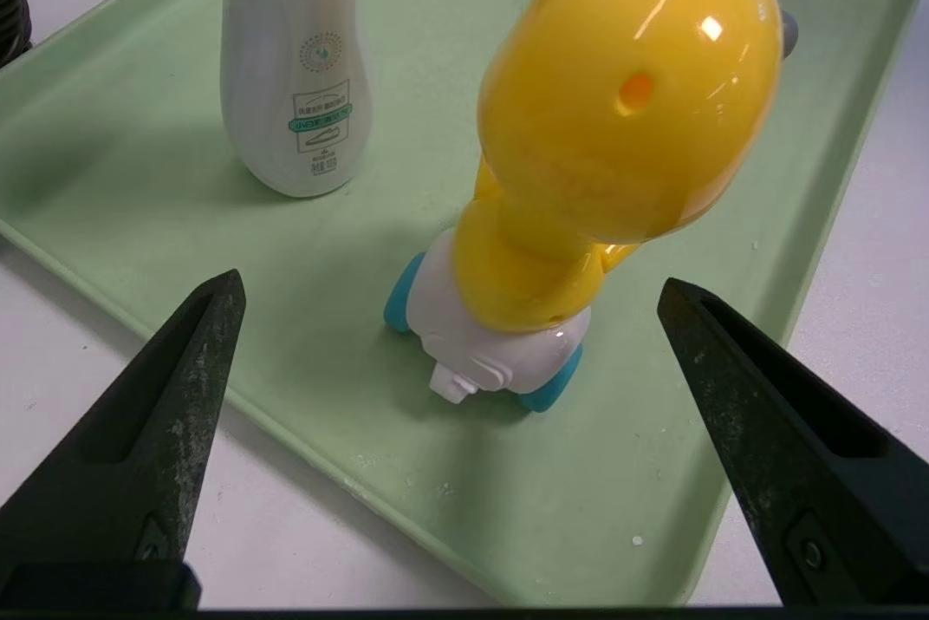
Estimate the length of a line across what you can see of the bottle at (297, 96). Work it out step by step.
Real size ≈ 4.3 cm
Opposite edges: (220, 96), (369, 96)
Size in pixels = 369 - 220 = 149 px
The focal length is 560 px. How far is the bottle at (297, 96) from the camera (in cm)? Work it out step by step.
Distance = focal length · real size / size in pixels = 560 · 4.3 / 149 = 16.2 cm
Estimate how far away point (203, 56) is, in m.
0.217
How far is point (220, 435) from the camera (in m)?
0.162
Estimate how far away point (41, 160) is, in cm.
19.0
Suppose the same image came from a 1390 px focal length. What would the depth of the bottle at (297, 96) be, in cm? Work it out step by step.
Distance = focal length · real size / size in pixels = 1390 · 4.3 / 149 = 40.1 cm
